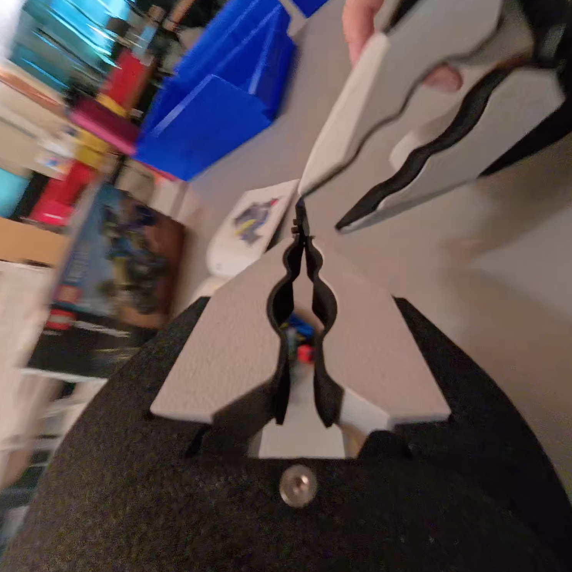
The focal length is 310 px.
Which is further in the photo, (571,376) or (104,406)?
(571,376)

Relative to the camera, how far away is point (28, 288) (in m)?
0.45

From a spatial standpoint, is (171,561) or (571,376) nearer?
(171,561)

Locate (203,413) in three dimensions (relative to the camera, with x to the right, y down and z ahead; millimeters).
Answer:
(-17, 26, 67)

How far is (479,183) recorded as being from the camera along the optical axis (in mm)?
194

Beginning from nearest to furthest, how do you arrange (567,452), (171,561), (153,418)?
(171,561) < (153,418) < (567,452)

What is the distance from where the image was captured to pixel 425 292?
0.646 ft

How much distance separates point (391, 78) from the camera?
0.11 metres

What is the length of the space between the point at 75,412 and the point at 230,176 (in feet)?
1.68

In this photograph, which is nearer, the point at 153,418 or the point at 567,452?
the point at 153,418

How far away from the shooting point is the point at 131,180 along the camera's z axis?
286.5cm

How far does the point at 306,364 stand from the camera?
24.9cm

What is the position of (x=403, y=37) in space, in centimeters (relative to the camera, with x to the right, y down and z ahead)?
(4.1, -8.7, 10.2)

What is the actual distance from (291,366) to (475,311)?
0.471 ft

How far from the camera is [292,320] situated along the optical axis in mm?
252

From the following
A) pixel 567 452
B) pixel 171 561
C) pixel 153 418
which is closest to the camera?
pixel 171 561

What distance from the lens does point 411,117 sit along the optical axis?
25.8 centimetres

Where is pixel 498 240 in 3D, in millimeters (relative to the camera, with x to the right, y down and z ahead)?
(126, -27, 175)

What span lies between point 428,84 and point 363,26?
0.164ft

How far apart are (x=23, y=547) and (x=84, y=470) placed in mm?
11

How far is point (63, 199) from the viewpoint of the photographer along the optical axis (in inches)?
62.71

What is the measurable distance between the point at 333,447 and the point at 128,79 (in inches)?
92.35

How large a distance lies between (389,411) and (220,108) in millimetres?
466
